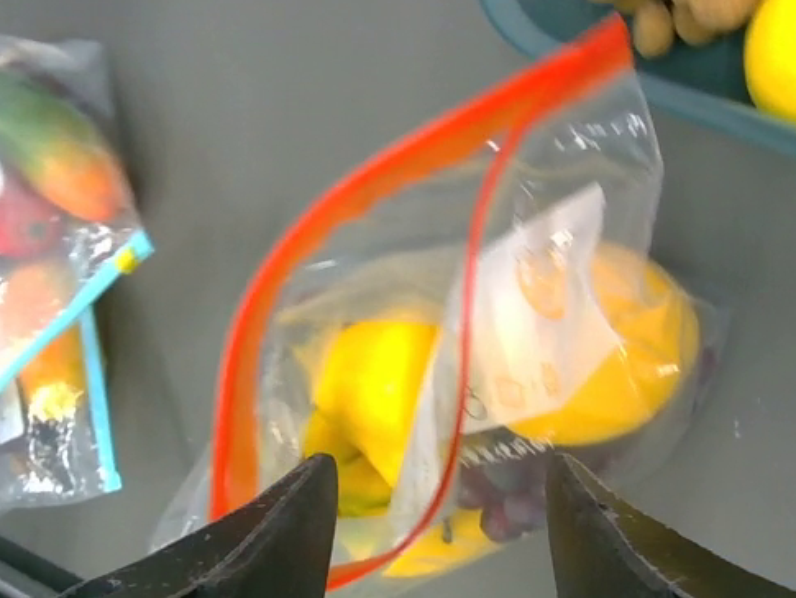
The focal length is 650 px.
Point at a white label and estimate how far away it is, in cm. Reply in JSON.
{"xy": [9, 424], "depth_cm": 46.5}
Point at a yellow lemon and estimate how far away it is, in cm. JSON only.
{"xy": [644, 304], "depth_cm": 22.2}
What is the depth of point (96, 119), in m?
0.466
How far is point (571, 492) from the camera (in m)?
0.118
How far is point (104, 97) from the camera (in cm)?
48.3
